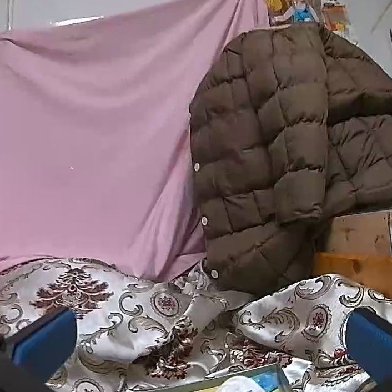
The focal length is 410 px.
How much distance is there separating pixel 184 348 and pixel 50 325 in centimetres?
69.1

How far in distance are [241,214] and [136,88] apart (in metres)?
0.660

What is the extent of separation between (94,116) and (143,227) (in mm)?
380

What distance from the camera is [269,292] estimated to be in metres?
0.809

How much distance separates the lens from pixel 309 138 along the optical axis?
796 mm

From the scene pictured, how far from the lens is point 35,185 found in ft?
3.876

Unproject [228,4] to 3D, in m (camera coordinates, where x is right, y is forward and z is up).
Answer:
(0.114, 1.427, 0.720)

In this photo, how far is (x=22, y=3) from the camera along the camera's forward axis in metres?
1.409

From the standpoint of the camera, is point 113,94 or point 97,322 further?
point 113,94

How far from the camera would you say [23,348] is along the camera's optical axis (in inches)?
3.62

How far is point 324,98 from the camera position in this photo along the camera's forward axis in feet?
2.814

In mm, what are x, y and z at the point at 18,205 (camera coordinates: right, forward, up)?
(-531, 1151, -22)

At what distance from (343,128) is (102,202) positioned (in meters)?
0.719

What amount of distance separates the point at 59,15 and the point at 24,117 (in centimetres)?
49.9

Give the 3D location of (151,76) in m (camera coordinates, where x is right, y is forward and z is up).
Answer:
(-0.150, 1.317, 0.396)

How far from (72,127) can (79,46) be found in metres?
0.298

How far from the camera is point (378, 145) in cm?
82.4

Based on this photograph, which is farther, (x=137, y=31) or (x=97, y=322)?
(x=137, y=31)

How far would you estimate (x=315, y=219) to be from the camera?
29.14 inches

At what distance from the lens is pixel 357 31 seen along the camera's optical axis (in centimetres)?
154.6

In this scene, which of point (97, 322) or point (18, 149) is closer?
point (97, 322)
